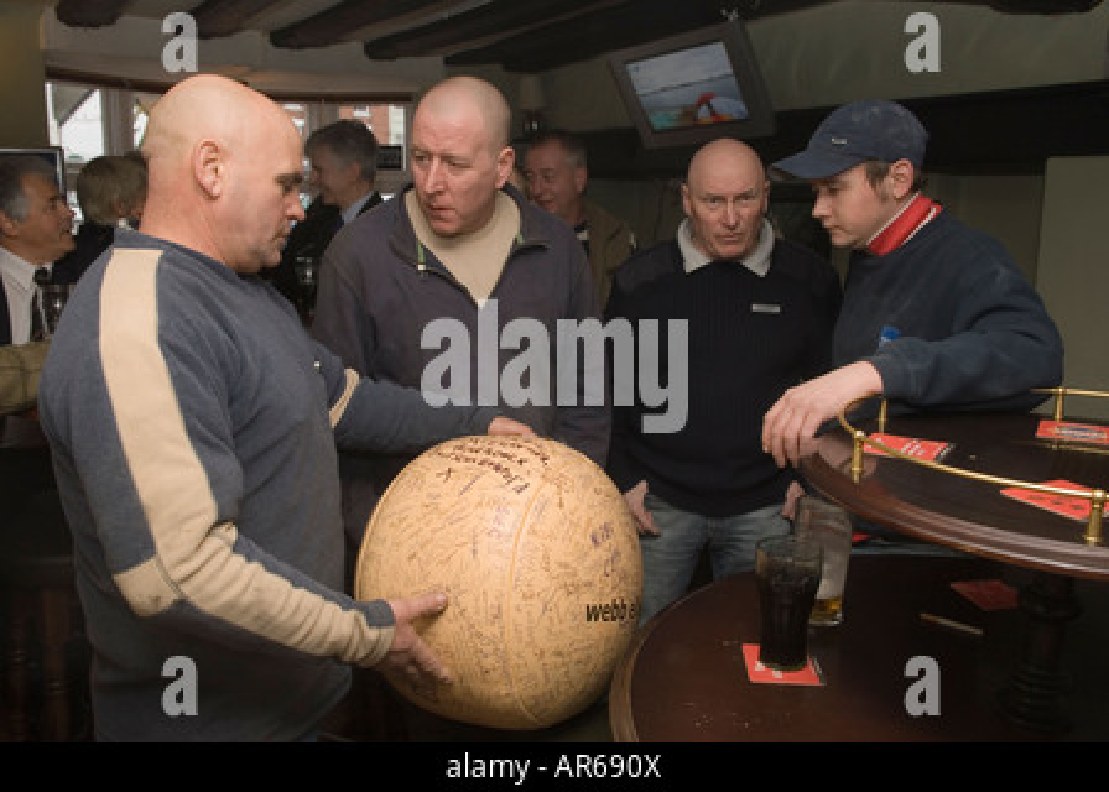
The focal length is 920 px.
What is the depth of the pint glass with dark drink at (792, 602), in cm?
143.6
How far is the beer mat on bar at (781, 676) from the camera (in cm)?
142.2
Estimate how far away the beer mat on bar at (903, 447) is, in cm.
145.8
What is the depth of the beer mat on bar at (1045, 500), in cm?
122.2
